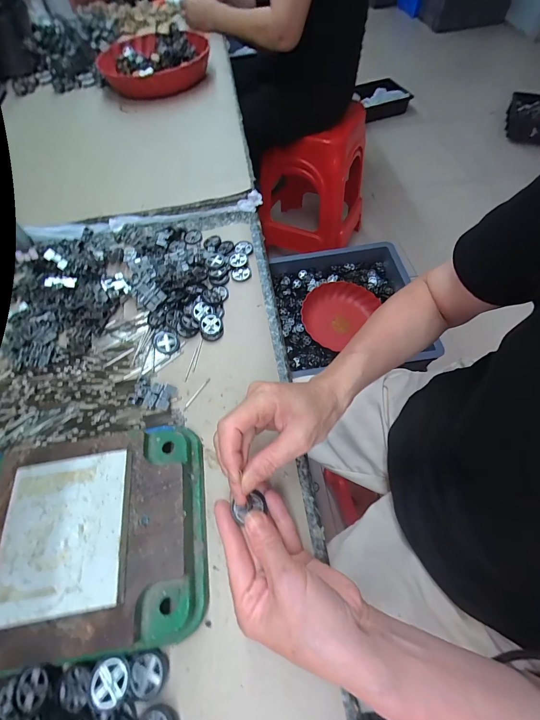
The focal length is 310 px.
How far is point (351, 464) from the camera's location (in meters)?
0.516

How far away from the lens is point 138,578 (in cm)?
22.7

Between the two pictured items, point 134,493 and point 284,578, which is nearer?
point 284,578

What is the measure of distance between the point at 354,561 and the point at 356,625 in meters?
0.248

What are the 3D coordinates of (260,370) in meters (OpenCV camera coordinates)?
(-0.011, 0.012, 0.352)

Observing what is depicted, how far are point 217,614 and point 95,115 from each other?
966 millimetres

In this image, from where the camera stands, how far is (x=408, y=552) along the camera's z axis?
39.1cm

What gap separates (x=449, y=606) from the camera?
0.335 meters

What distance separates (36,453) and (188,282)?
24.4cm

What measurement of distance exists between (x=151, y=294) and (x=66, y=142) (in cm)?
71.5

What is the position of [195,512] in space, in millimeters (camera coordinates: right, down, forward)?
(-66, 134, 271)

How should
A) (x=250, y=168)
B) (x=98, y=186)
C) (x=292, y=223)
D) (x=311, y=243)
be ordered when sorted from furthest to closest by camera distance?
(x=292, y=223) > (x=311, y=243) > (x=98, y=186) > (x=250, y=168)

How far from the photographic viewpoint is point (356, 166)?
1178mm

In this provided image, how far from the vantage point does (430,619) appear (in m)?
0.331

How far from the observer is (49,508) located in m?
0.242

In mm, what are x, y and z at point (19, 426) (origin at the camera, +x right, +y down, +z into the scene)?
(-269, 71, 329)

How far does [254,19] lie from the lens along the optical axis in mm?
697

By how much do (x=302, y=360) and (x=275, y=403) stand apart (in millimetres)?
621

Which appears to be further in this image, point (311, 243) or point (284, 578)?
point (311, 243)

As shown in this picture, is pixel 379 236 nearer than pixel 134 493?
No

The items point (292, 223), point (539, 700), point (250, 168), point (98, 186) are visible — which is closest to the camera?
point (539, 700)

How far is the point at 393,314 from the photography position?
33.1cm
